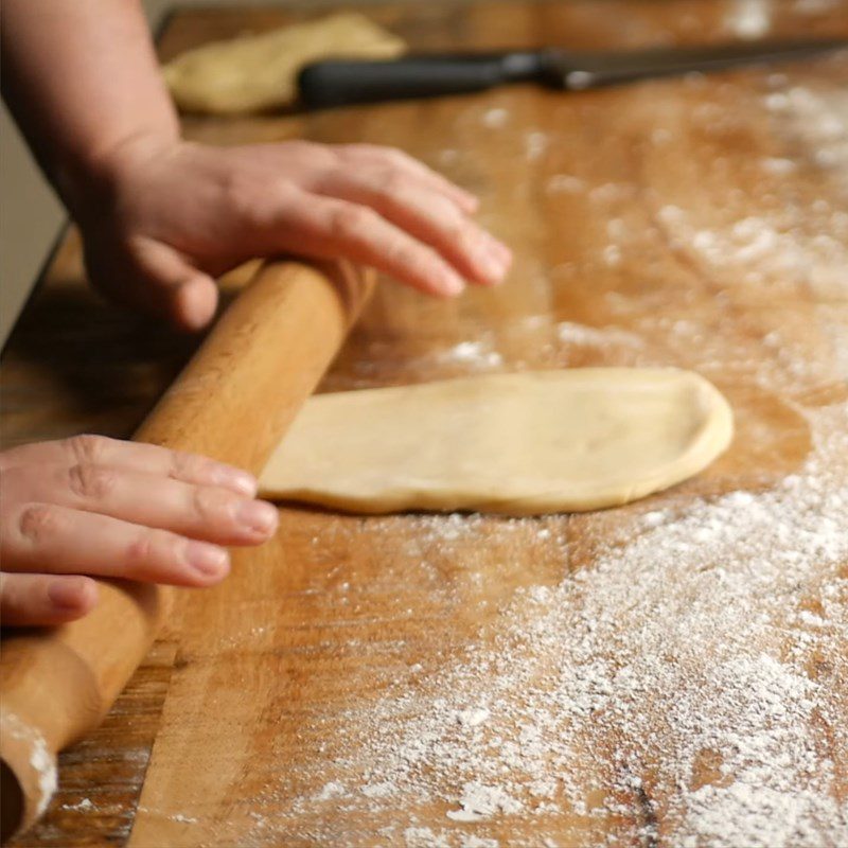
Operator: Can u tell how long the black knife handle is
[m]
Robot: 0.13
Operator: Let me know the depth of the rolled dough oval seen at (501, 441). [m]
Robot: 0.63
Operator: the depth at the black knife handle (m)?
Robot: 0.89
